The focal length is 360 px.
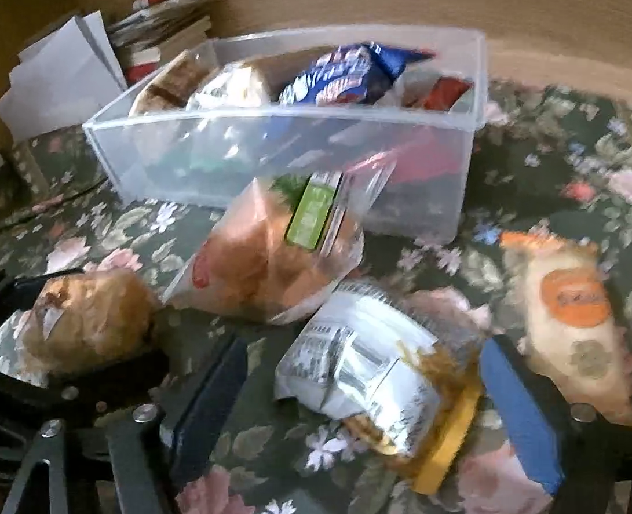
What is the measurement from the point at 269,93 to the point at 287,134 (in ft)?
0.123

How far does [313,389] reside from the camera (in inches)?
4.46

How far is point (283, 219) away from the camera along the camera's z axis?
0.430 ft

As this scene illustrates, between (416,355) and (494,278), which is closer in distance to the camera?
(416,355)

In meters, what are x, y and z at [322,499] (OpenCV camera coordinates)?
(-0.001, 0.081, 0.101)

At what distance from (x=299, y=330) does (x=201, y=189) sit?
0.121 metres

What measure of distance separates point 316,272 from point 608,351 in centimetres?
11.0

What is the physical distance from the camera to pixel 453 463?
0.328ft

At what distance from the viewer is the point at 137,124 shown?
0.190 meters

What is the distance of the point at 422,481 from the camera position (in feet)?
0.303

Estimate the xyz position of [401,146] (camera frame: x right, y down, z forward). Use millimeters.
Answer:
(35, -46, 142)

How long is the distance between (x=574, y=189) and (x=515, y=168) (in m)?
0.042

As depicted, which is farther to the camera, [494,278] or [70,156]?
[70,156]

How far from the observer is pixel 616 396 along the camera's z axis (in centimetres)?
8.1

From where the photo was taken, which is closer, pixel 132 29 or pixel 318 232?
pixel 318 232

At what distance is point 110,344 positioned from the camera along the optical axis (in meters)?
0.136

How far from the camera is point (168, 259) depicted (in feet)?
0.674
